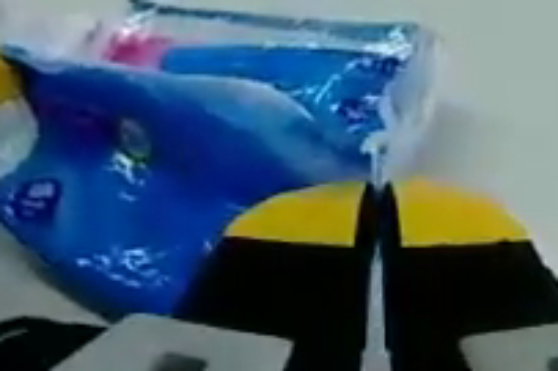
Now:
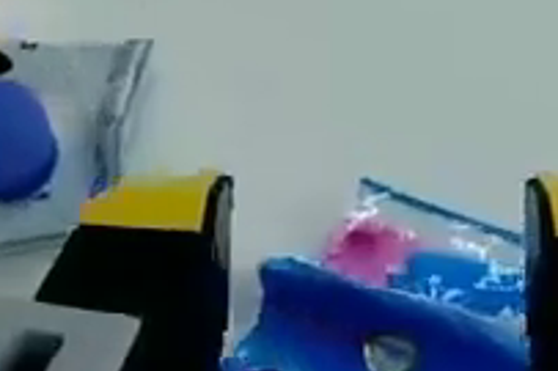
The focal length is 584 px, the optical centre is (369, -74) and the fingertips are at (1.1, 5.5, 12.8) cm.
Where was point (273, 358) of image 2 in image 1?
[43, 165]
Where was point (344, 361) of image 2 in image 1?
[101, 152]
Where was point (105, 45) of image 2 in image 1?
out of view
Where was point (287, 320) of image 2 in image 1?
[52, 121]
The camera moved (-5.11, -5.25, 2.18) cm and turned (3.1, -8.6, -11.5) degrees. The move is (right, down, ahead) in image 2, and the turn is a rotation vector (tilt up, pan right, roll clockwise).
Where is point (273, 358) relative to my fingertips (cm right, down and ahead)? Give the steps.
In image 1: (43, 165)
Lens distortion: too large to triangulate
Estimated depth ~ 14.4 cm
Right of the camera ~ -3.0 cm
Down from the camera ~ 13.6 cm
From the fingertips = (right, down, depth) - fingertips = (-3.0, 13.6, 14.4) - (1.1, 5.5, 12.8) = (-4.1, 8.1, 1.6) cm
If I closed now, would that point be between the fingertips? no
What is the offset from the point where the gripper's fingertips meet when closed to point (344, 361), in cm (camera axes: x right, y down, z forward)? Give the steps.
In image 1: (101, 152)
Lens distortion: too large to triangulate
Estimated depth ~ 14.2 cm
Right of the camera ~ -0.7 cm
Down from the camera ~ 13.3 cm
From the fingertips = (right, down, depth) - fingertips = (-0.7, 13.3, 14.2) - (1.1, 5.5, 12.8) = (-1.8, 7.8, 1.4) cm
If I closed now, would that point be between the fingertips? no
